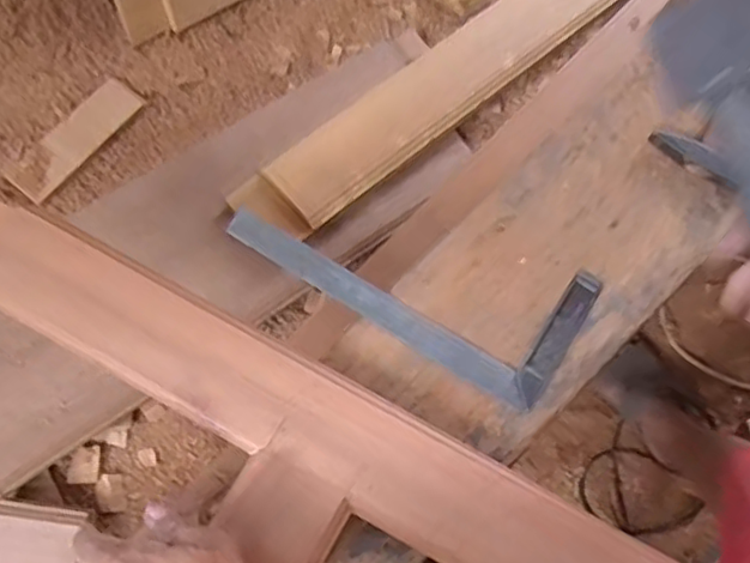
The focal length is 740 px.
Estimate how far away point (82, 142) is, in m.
0.768
